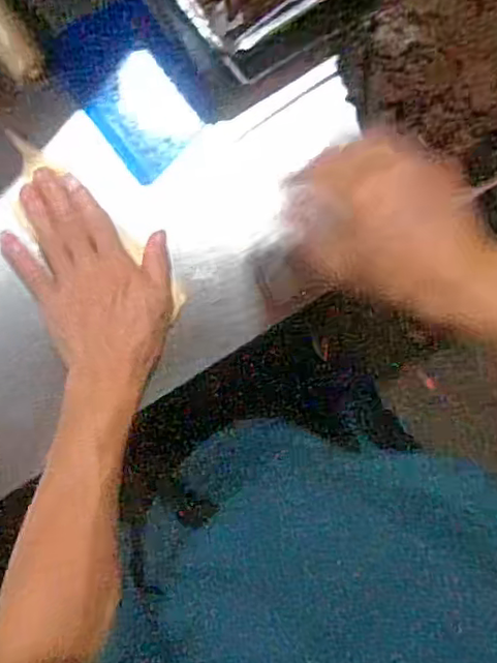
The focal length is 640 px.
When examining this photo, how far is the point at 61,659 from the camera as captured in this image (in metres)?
0.345

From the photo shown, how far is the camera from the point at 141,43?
0.500 meters

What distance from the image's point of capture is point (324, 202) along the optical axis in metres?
0.383

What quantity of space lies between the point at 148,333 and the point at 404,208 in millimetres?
196

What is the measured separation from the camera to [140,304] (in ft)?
1.518

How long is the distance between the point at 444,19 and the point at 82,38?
26.7cm

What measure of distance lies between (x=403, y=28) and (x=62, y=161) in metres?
0.269

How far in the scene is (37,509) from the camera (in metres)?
0.397

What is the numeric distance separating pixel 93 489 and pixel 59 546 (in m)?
0.042

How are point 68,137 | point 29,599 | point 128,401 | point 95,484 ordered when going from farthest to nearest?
point 68,137
point 128,401
point 95,484
point 29,599

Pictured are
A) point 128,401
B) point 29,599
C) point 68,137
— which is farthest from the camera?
point 68,137

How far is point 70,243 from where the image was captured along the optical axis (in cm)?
47.4

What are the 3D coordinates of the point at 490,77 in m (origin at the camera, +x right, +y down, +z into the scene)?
(0.174, -0.186, 0.518)

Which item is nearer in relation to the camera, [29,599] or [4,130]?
[29,599]

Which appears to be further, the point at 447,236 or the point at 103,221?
the point at 103,221

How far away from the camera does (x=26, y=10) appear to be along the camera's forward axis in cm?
47.7

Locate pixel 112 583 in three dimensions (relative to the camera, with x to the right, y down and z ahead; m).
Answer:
(-0.087, 0.161, 0.386)

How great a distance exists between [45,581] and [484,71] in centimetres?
47.6

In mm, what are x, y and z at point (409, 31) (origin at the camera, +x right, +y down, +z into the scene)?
(112, -215, 501)

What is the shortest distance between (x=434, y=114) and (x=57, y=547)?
1.367ft

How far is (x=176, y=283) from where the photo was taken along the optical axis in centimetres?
50.3

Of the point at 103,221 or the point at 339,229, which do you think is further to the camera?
the point at 103,221

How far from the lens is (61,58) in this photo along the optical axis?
0.488m
